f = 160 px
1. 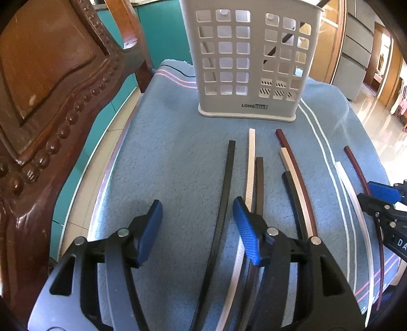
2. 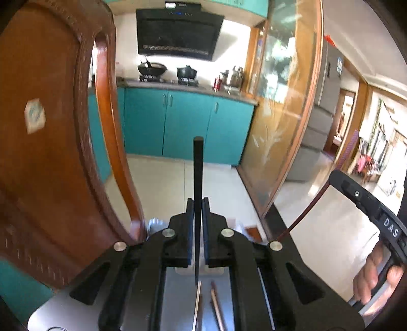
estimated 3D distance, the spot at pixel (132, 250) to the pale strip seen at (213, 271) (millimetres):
393
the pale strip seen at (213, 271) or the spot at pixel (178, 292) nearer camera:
spot at pixel (178, 292)
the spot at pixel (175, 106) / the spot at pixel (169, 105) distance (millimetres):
52
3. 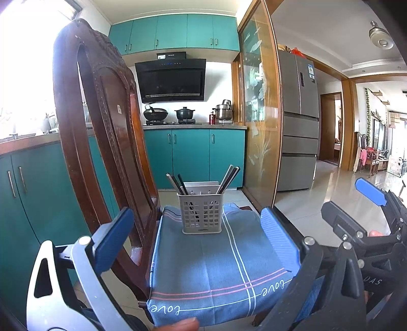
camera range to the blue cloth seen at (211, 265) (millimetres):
363
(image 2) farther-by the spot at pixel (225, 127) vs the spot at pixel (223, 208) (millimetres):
309
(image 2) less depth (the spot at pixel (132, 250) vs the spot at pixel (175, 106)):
spot at pixel (132, 250)
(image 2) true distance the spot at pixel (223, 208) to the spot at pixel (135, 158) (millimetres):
1039
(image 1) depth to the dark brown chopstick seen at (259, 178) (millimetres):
130
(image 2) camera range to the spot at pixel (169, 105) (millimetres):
1379
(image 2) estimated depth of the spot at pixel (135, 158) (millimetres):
1599
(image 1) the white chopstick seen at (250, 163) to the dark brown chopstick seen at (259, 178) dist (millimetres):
17
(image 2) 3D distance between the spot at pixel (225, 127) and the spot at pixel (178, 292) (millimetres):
1447
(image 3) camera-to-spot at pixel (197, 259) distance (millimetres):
385
